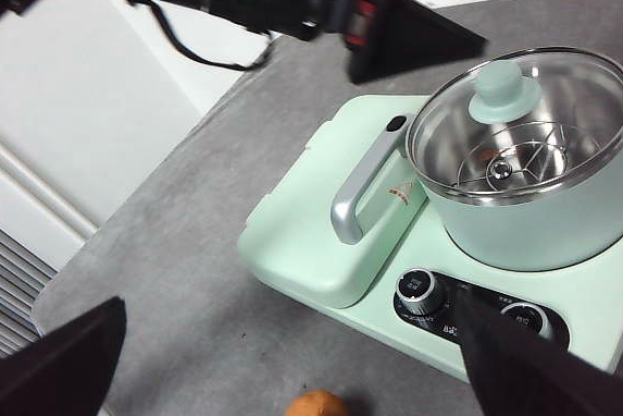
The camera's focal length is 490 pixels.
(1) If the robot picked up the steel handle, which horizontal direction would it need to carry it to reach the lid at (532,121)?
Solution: right
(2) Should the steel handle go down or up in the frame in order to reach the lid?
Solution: up
